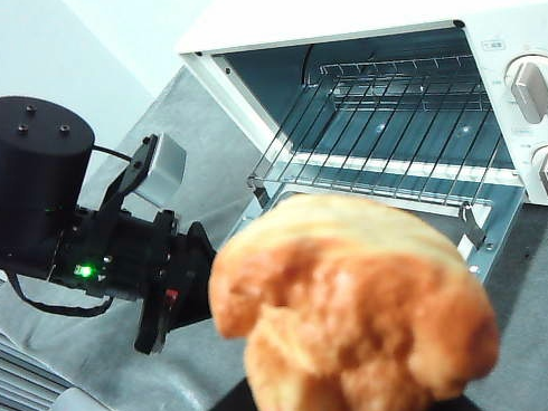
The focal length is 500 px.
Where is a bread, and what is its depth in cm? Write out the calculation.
Pixel: (362, 313)
Edge pixels: (228, 242), (440, 399)
Span in pixels = sqrt((440 - 228)^2 + (399 - 242)^2) = 264 px
True span ≈ 4.3 cm
Depth = focal length * true span / span in pixels = 500 * 4.3 / 264 = 8.1 cm
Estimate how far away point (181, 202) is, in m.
0.693
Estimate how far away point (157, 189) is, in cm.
35.0
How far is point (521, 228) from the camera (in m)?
0.416
